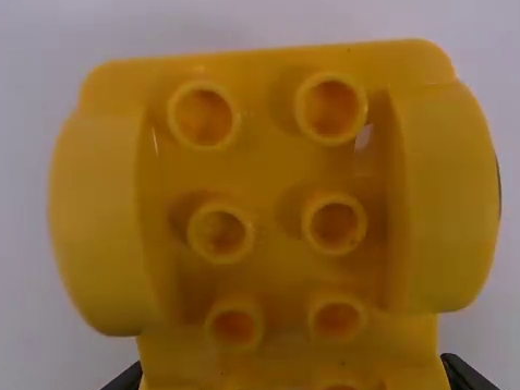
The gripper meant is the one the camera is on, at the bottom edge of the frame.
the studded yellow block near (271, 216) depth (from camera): 0.066 m
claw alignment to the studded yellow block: left by 0.004 m / up by 0.045 m
